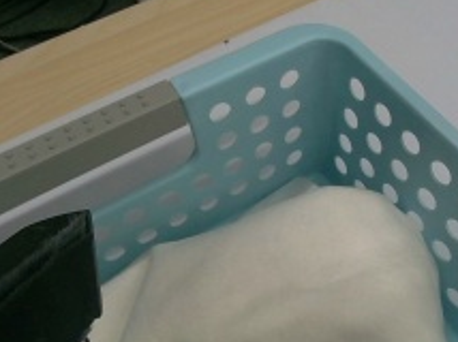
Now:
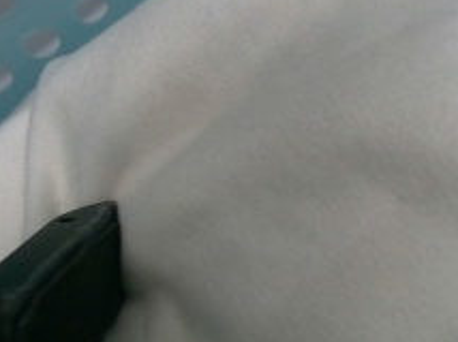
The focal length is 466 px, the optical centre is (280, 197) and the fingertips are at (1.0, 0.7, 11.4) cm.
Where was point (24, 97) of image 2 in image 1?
[150, 247]
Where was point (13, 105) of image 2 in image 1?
[145, 251]
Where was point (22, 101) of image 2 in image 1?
[148, 250]
